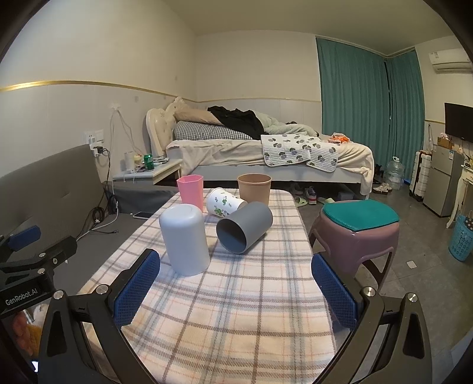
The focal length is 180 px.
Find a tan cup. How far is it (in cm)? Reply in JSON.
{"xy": [254, 188], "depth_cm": 43.3}
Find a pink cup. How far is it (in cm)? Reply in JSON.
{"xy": [191, 188], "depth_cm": 44.0}
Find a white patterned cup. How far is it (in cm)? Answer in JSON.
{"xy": [225, 204], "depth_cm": 41.7}
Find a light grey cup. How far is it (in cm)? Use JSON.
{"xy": [185, 239], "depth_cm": 25.0}
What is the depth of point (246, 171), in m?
1.55
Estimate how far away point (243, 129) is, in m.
1.64
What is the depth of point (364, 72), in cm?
210.8
